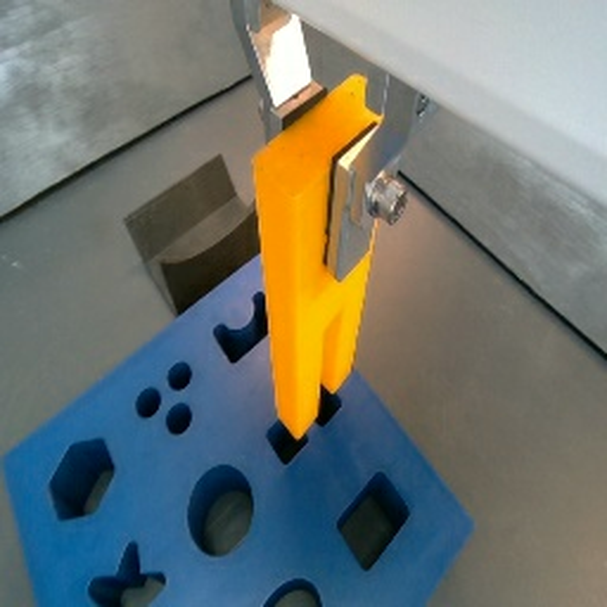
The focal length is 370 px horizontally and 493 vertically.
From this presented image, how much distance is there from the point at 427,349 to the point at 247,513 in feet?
0.64

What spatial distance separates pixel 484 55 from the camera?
2.50 inches

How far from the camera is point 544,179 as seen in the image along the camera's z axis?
1.198ft

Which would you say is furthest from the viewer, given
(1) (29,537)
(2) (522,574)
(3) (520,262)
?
(3) (520,262)

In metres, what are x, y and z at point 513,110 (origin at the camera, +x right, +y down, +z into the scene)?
(0.038, -0.025, 0.064)

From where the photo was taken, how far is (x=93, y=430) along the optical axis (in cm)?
26.3

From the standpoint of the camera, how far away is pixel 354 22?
0.08 meters

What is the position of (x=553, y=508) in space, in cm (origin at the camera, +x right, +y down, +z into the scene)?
(20.0, 11.8, 28.5)

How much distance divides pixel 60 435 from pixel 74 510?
0.139 feet

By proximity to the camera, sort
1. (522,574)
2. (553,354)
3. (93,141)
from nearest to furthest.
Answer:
1. (522,574)
2. (553,354)
3. (93,141)

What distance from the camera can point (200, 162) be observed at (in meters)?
0.46

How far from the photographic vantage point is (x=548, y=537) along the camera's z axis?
277 mm

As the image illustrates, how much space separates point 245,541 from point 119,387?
5.05 inches

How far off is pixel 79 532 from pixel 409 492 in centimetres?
21.3

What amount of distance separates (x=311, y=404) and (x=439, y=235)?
0.27 meters

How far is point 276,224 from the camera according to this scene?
0.408 feet

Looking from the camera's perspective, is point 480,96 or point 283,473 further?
point 283,473

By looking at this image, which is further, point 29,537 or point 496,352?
point 496,352

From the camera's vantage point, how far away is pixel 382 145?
11.0cm

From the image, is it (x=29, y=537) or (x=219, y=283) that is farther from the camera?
(x=219, y=283)

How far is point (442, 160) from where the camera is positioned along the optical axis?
42.1 centimetres

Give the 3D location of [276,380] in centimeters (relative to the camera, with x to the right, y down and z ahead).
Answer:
(-1.1, 3.0, 20.0)

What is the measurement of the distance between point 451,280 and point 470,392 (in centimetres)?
9.4
